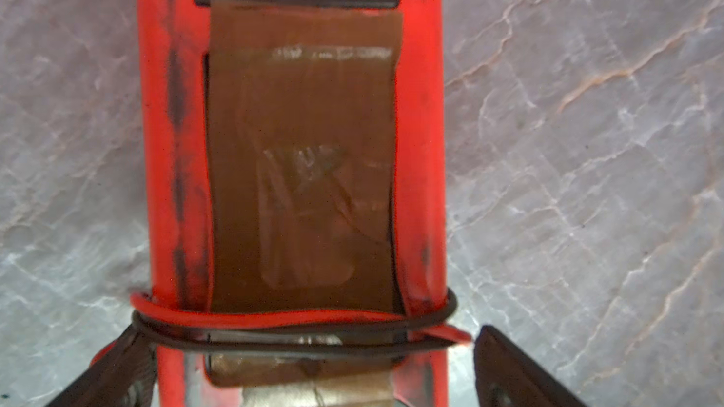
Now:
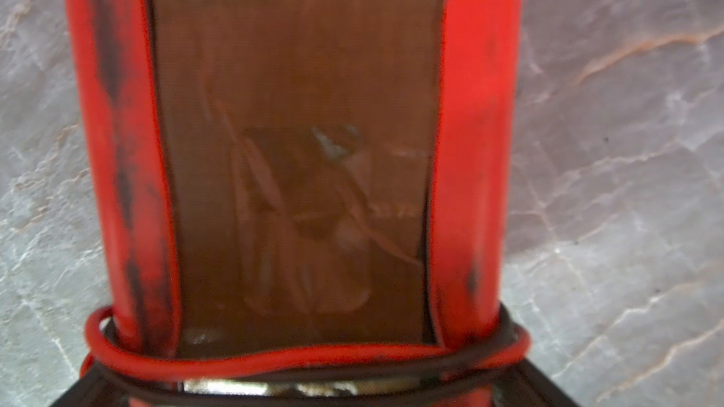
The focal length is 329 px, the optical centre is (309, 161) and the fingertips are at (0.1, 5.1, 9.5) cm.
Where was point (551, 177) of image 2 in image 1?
[556, 179]
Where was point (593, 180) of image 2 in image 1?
[584, 177]
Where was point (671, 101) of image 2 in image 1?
[621, 114]
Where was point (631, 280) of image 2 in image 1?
[627, 247]
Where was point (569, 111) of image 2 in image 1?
[558, 130]
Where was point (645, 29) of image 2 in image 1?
[594, 70]
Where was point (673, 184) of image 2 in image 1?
[637, 172]
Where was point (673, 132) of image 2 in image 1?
[628, 135]
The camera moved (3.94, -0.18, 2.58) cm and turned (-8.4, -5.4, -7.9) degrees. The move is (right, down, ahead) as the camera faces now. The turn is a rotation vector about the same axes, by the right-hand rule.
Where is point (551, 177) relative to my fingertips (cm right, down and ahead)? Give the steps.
Same point in image 1: (556, 179)
Lens distortion: small
Corrected for the turn = (556, 179) rotated by (8.4, 5.4, 7.9) degrees = (605, 169)
Parallax in x = 605 - 551 = 54 px
Pixels from centre = 605 - 309 = 296 px
Depth = (focal length * move right - pixels from centre * move ahead) / parallax = (329 * 3.94 - 296 * 2.58) / 54 = (1296.26 - 763.68) / 54 = 532.58 / 54 = 9.9 cm
Right of the camera = (x - centre x) * depth / focal length = (551 - 309) * 9.9 / 329 = 7.3 cm
Down from the camera = (y - centre y) * depth / focal length = (177 - 161) * 9.9 / 329 = 0.5 cm
From the fingertips = (right, down, depth) - fingertips = (7.3, 0.5, 9.9) - (0.1, 5.1, 9.5) = (7.2, -4.6, 0.4) cm
Between the fingers? no
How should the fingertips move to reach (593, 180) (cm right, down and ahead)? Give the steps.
Same point in image 1: (584, 177)
Lens distortion: small
Corrected for the turn = (584, 177) rotated by (8.4, 5.4, 7.9) degrees = (638, 171)
Parallax in x = 638 - 593 = 45 px
Pixels from centre = 638 - 309 = 329 px
Depth = (focal length * move right - pixels from centre * move ahead) / parallax = (329 * 3.94 - 329 * 2.58) / 45 = (1296.26 - 848.82) / 45 = 447.44 / 45 = 9.9 cm
Right of the camera = (x - centre x) * depth / focal length = (593 - 309) * 9.9 / 329 = 8.5 cm
Down from the camera = (y - centre y) * depth / focal length = (180 - 161) * 9.9 / 329 = 0.6 cm
From the fingertips = (right, down, depth) - fingertips = (8.5, 0.6, 9.9) - (0.1, 5.1, 9.5) = (8.4, -4.5, 0.4) cm
Between the fingers? no
